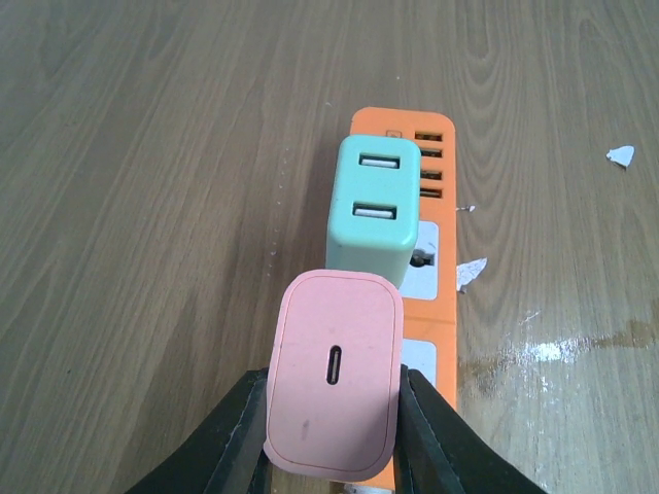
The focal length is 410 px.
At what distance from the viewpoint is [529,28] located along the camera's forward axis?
0.27 metres

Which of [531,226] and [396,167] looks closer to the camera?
[396,167]

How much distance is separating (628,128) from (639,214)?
60 mm

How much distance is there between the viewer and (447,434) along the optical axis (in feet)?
0.21

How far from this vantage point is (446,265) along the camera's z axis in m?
0.16

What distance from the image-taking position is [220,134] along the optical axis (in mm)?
226

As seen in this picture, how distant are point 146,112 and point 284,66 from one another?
0.09 meters

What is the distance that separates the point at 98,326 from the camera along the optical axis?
0.581 ft

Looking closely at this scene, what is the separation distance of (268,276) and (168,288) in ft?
0.15

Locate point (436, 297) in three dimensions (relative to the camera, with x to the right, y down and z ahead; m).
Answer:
(0.040, 0.017, 0.150)

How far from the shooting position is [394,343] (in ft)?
0.28

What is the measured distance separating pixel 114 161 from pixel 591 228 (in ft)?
0.82

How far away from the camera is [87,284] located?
0.609ft

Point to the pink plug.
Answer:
(334,387)

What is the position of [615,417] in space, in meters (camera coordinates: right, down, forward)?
(0.116, 0.067, 0.162)

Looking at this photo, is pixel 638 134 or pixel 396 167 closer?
pixel 396 167

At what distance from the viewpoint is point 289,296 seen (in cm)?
9.1

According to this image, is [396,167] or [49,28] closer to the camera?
[396,167]

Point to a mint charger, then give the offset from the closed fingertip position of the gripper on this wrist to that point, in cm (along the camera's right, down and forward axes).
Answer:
(372, 202), offset (1.2, -4.8, 2.1)
